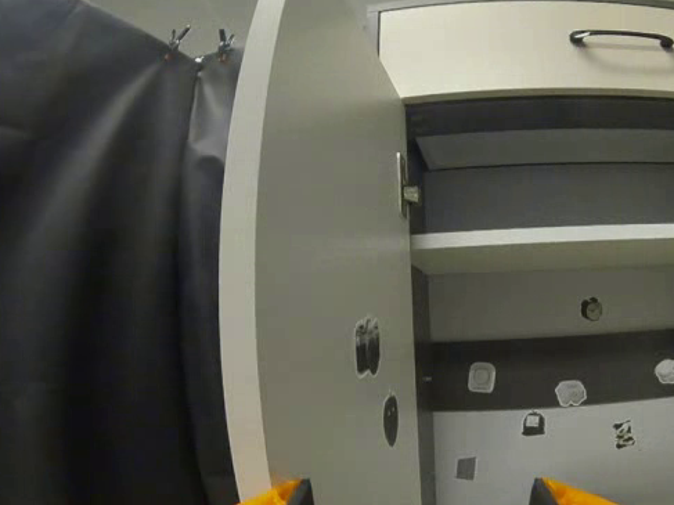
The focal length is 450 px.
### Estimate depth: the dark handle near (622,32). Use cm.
33 centimeters or so.

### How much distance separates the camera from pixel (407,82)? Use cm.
Around 41 centimeters.

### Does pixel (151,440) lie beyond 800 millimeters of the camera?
nope

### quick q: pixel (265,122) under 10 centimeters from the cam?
nope

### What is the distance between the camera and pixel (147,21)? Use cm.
Depth: 97 centimeters.

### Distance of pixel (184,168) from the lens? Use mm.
I'd estimate 796 millimeters.

